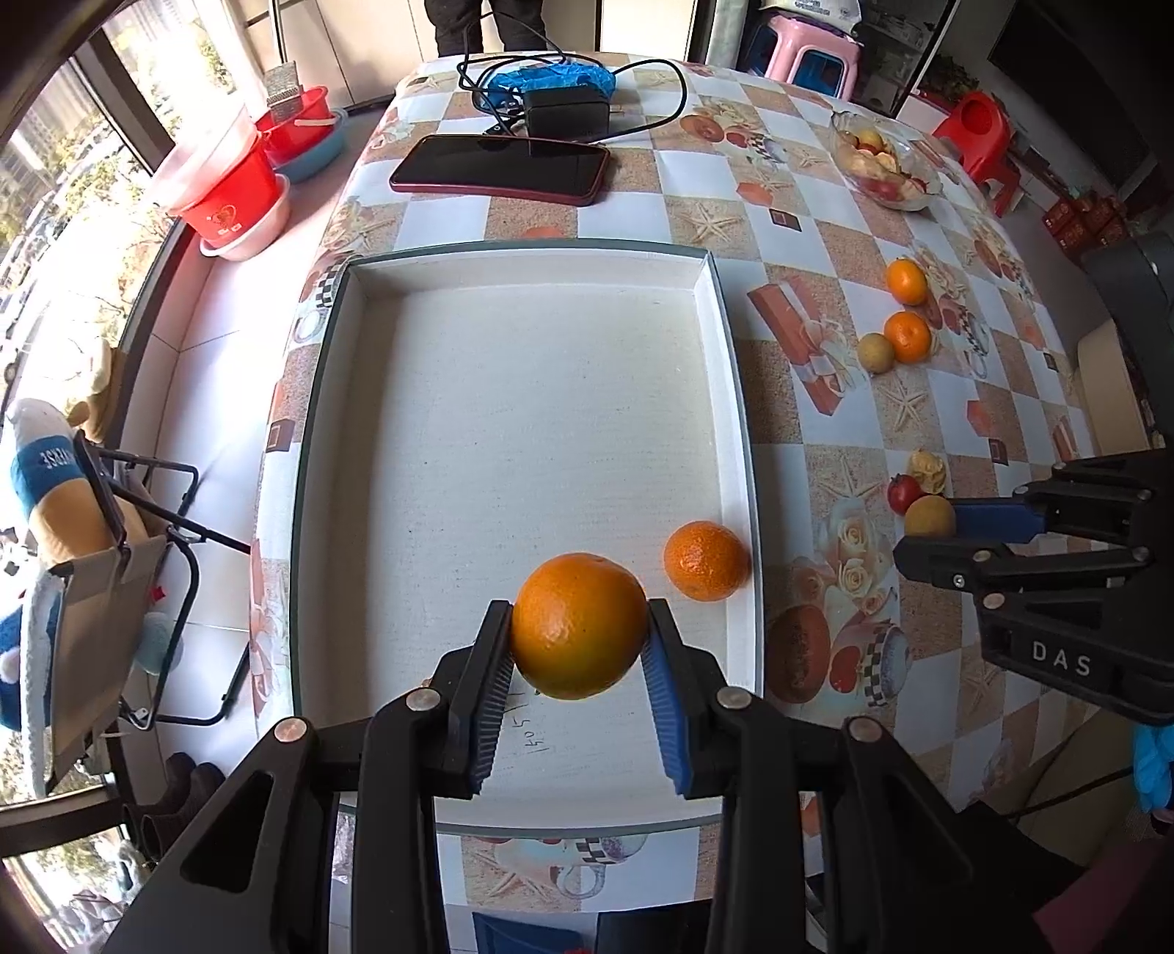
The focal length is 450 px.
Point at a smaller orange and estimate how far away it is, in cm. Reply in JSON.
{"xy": [706, 561], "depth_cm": 17.8}
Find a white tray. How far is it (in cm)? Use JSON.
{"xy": [723, 344], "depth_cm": 21.2}
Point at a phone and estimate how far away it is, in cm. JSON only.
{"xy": [503, 167], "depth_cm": 26.7}
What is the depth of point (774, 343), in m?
0.244
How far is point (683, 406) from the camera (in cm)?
23.2
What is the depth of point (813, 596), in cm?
21.4
